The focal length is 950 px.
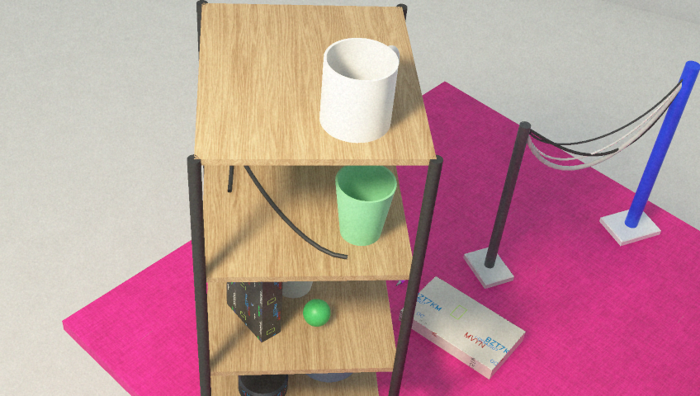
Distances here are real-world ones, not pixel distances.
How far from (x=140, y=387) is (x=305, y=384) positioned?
0.919 ft

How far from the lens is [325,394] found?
162.2cm

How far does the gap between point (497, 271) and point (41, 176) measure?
62.28 inches

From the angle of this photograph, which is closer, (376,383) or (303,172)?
(303,172)

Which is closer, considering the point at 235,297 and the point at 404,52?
the point at 404,52

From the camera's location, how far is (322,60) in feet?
4.152

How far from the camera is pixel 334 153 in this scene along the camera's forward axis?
1.129 meters

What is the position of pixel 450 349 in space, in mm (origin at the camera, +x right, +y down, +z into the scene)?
(181, 274, 1710)

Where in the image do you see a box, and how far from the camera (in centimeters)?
[465, 327], 172.8 centimeters

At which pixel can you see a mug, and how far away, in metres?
(358, 99), 1.101 metres

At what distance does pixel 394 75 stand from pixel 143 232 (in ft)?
5.731

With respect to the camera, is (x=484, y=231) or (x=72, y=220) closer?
(x=484, y=231)

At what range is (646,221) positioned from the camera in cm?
199.2

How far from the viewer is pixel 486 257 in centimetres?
184.9

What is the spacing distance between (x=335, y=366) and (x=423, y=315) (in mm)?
367

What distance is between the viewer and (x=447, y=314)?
68.81 inches

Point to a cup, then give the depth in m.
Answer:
[361,214], 1.256 m

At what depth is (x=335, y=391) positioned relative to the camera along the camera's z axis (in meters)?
1.629

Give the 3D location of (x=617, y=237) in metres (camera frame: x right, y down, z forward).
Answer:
(0.551, 0.081, 1.955)

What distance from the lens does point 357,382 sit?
1646mm
